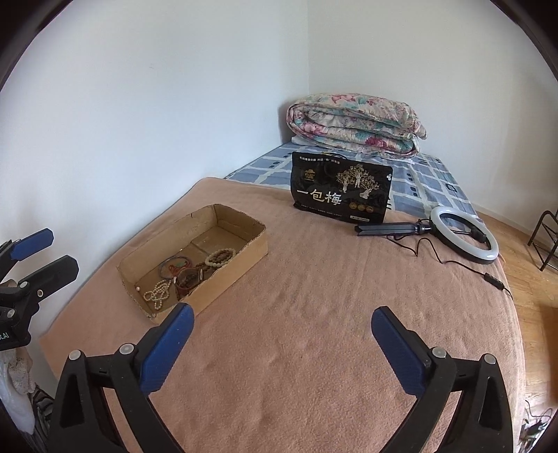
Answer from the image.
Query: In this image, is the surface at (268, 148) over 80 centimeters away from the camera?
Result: yes
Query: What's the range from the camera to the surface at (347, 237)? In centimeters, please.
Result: around 45.7 centimeters
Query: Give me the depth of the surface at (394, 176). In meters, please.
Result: around 0.784 meters
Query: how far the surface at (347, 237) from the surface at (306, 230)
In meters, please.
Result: around 0.095 meters
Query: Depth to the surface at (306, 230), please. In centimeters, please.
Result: around 47.9 centimeters
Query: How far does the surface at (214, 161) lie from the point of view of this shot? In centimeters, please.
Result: around 72.1 centimeters
